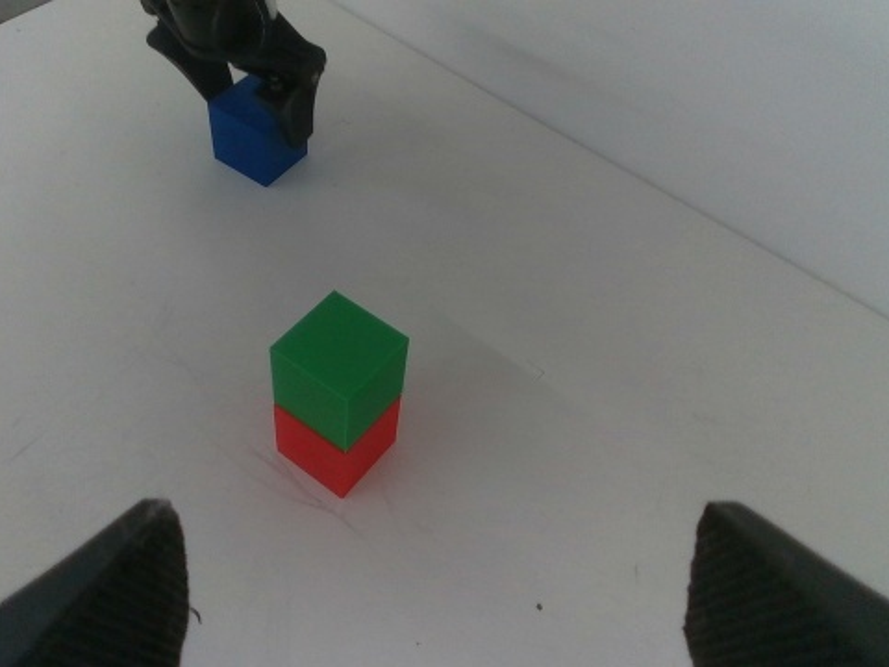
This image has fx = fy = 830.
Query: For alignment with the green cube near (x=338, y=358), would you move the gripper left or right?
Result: left
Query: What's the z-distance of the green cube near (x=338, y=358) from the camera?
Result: roughly 403mm
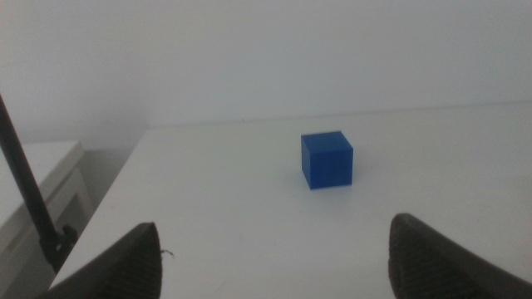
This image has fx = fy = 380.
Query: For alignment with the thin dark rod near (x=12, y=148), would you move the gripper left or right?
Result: left
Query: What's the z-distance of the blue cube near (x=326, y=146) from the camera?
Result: roughly 432mm
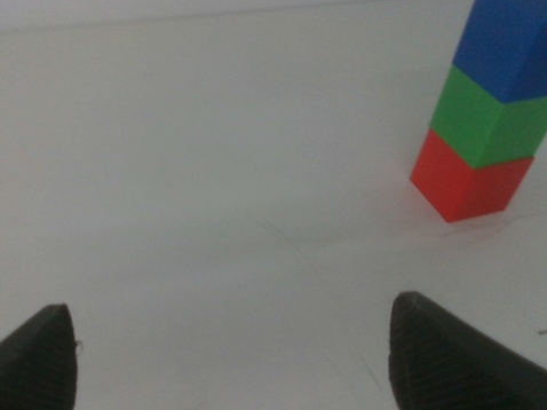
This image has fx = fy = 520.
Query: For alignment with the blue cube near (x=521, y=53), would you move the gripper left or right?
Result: right
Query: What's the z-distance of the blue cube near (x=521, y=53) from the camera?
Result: roughly 276mm
